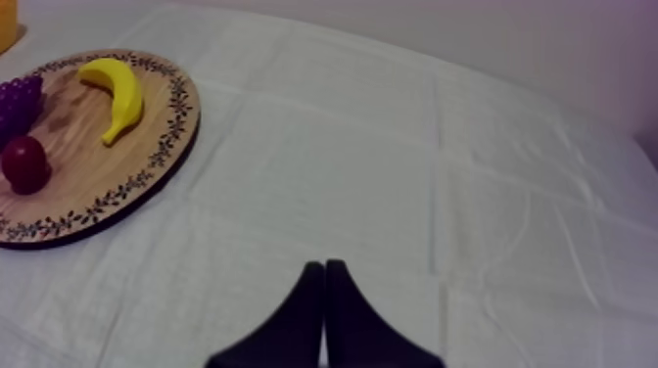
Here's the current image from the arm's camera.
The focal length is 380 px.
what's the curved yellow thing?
a banana, probably a toy
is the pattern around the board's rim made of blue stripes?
No, the rim has a dark leafy vine pattern.
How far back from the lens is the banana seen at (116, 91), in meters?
approx. 0.333 metres
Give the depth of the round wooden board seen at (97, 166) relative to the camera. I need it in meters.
approx. 0.296 metres
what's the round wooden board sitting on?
The round wooden board is on a table covered with a white cloth.
